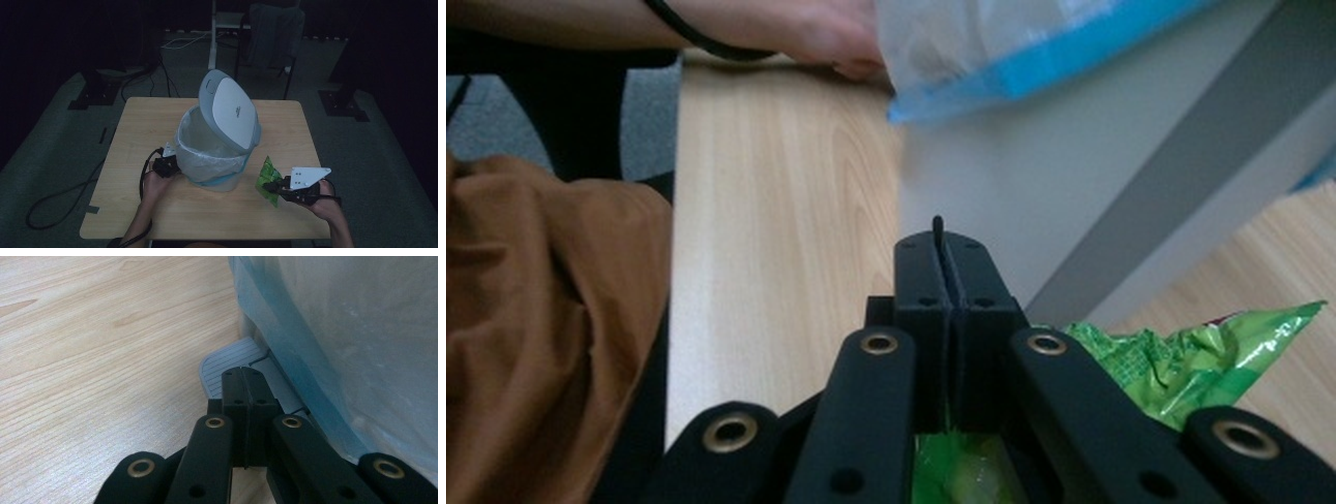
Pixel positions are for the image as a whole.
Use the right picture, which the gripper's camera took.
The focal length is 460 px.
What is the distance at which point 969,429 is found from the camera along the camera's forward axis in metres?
0.085

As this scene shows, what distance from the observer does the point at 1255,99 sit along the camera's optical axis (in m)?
0.153

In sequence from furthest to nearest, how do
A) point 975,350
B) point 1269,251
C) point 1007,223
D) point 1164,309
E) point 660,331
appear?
1. point 1269,251
2. point 1164,309
3. point 660,331
4. point 1007,223
5. point 975,350

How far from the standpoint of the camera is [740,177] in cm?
33.4

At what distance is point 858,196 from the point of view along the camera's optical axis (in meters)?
0.340

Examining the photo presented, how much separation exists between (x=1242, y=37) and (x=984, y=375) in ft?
0.450

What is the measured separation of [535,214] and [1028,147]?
286 millimetres

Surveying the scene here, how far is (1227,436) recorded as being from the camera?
2.19 inches

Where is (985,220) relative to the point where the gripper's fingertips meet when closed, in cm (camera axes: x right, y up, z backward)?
(3.6, 2.1, -10.2)

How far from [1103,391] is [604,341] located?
28.7 centimetres

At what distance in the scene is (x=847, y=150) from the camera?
36.9 centimetres

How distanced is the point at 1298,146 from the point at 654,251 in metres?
0.357

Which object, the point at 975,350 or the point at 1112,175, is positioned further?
the point at 1112,175

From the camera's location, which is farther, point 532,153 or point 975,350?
point 532,153

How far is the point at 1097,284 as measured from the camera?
0.770ft

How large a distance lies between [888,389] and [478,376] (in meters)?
0.263

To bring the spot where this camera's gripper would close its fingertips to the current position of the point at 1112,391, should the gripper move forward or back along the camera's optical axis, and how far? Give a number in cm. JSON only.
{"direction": "back", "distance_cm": 5.1}

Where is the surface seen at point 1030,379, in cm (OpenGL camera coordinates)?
(2.0, -1.8, -6.5)

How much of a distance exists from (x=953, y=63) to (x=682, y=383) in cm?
20.7

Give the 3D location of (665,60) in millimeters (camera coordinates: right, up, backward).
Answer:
(-198, 169, -399)

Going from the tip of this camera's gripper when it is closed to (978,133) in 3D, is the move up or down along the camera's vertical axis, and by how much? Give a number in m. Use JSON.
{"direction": "up", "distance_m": 0.057}

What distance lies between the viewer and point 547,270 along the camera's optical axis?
0.262 metres

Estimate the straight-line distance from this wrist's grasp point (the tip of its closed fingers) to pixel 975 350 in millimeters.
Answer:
33

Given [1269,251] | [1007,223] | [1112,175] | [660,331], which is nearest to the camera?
[1112,175]

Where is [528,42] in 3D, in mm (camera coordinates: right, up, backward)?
(-281, 162, -353)

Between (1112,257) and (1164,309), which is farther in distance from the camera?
(1164,309)

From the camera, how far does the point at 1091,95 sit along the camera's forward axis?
0.159 metres
